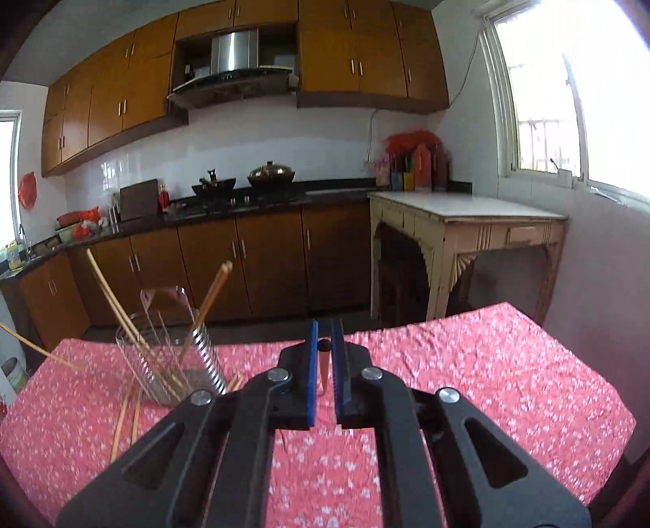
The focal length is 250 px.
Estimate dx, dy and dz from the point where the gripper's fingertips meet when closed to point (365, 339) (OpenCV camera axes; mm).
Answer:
(78, 104, 326)

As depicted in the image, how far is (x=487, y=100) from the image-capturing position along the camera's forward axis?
105.8 cm

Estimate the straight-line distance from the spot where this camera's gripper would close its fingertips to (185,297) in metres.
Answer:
0.268

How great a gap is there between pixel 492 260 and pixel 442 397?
1.692 metres

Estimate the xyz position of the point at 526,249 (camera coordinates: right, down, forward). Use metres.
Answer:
(1.142, -0.086, 1.065)

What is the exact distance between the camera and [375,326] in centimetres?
150.3

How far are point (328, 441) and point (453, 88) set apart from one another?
2.100m

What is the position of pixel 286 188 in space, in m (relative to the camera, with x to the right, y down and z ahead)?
(-0.250, -0.513, 1.600)

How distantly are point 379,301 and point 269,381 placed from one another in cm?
144.5

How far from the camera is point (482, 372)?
331mm

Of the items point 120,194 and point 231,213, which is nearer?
point 231,213

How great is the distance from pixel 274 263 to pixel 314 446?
1264mm

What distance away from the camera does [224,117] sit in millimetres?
1576

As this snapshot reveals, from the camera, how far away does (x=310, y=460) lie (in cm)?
22.9

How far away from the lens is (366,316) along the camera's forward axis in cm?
161.2

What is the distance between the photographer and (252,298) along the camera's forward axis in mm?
1518

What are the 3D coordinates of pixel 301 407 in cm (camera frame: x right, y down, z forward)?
(-0.7, 4.4, 6.8)

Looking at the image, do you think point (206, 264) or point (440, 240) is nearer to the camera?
point (440, 240)

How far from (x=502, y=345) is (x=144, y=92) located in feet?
7.247

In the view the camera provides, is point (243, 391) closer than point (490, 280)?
Yes

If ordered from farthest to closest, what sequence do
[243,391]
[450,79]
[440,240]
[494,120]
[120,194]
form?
[120,194] → [450,79] → [494,120] → [440,240] → [243,391]

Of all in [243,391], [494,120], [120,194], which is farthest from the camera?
[120,194]

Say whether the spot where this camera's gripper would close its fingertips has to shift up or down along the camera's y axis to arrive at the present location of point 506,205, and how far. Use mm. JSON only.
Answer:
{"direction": "up", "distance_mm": 315}

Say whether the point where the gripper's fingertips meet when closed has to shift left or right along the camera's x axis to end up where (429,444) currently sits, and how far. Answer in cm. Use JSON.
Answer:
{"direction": "right", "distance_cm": 3.2}

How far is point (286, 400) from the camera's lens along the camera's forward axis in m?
0.071

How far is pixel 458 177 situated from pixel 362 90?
93.8cm

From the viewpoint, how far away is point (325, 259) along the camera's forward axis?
1501mm
